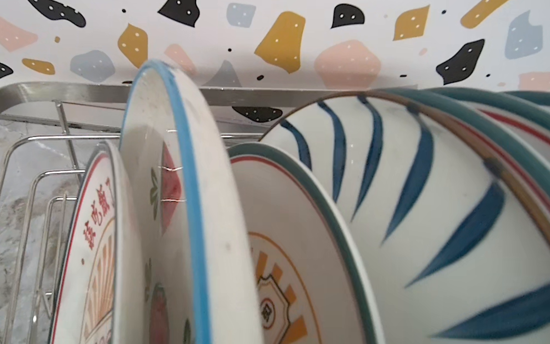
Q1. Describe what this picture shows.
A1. Several decorated plates or dishes stand upright in a metal wire rack, in front of a white surface with a colourful terrazzo-like pattern.

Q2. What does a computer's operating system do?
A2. It manages the computer's hardware and lets other programs run on it.

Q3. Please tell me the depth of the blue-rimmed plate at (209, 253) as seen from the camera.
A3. 66 mm.

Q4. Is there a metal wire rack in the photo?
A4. Yes, there is a metal wire rack in the photo.

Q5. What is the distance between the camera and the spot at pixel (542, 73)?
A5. 354 mm.

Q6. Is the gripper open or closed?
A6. Can't tell; no gripper visible.

